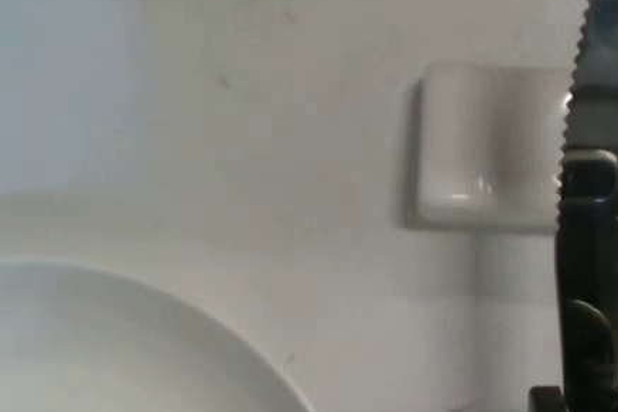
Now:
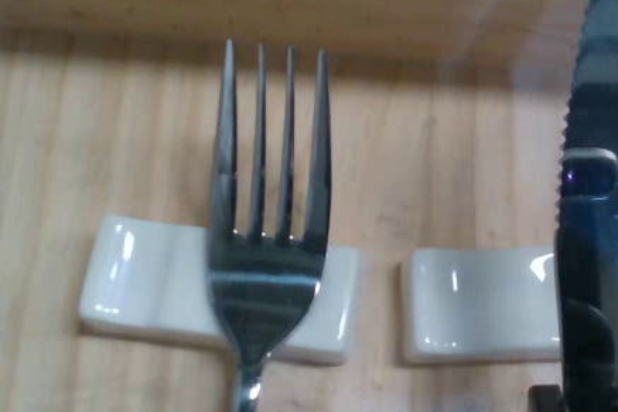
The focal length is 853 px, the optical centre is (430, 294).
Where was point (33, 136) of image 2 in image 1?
out of view
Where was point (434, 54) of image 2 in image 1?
out of view
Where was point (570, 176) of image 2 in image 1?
moved
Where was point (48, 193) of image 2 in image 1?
out of view
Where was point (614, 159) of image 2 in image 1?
moved
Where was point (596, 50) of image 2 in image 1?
moved
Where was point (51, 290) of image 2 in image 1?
out of view
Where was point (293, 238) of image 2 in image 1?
out of view
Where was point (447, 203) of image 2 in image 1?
out of view
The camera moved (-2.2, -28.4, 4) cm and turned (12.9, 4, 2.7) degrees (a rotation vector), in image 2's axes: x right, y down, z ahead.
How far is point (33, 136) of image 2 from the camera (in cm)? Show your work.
Match in image 1: out of view, so can't triangulate
Depth by eye ≈ 25.9 cm
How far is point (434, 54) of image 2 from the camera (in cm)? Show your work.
Match in image 1: out of view, so can't triangulate
Depth by eye ≈ 26.8 cm
